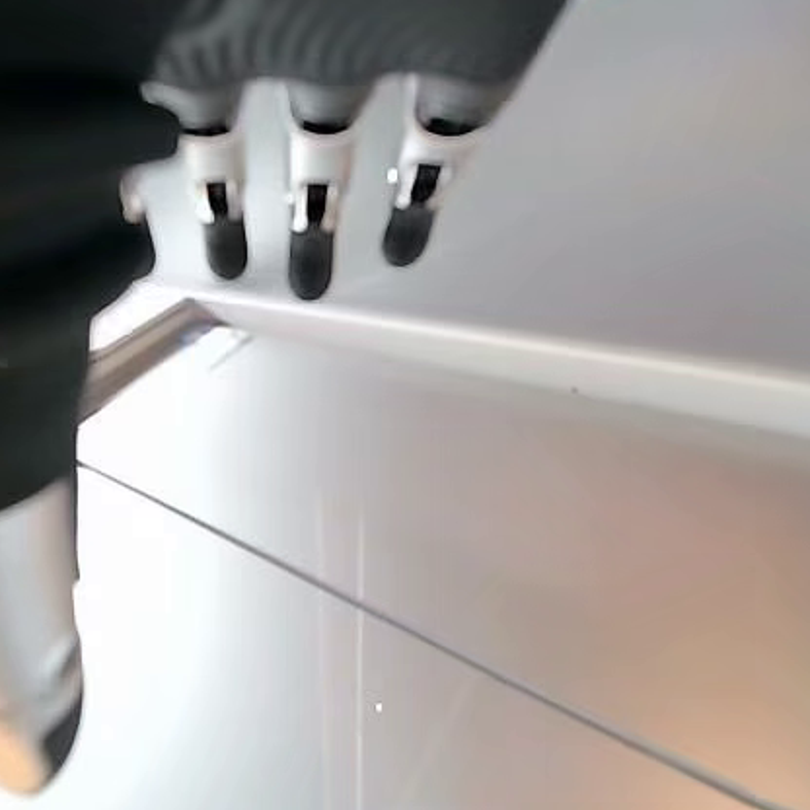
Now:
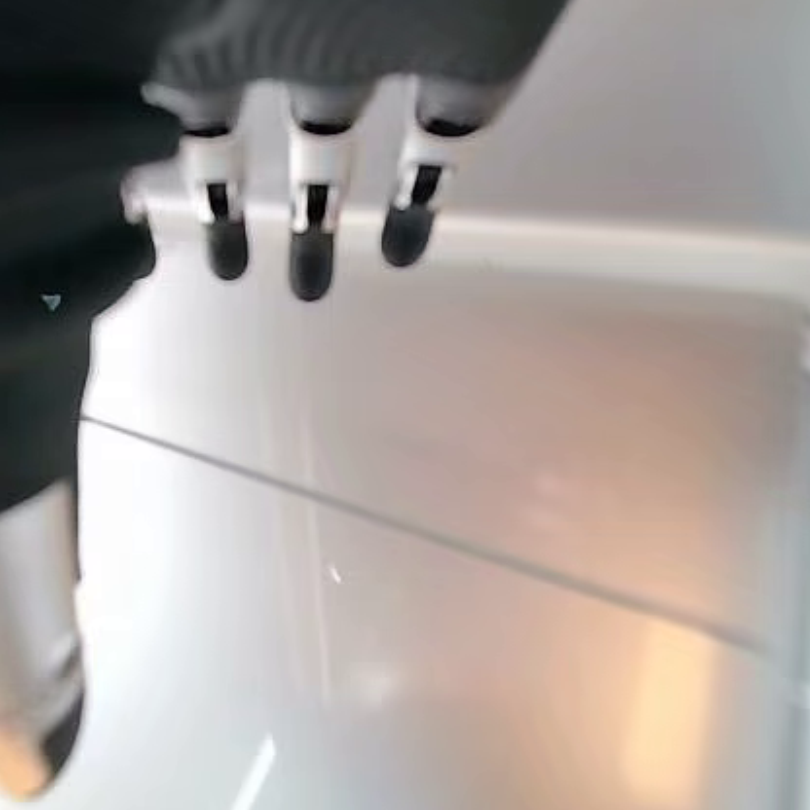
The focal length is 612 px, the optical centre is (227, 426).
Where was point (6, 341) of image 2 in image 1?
on the gripper
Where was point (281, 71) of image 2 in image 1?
on the gripper
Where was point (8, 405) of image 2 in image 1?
on the gripper
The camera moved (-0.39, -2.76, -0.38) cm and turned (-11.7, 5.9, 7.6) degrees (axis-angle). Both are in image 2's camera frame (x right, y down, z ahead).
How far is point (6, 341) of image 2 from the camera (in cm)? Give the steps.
Match in image 1: it moves with the camera, so can't triangulate
Depth by eye ≈ 6.0 cm
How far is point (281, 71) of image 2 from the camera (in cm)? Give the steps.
Match in image 1: it moves with the camera, so can't triangulate
Depth by eye ≈ 7.2 cm
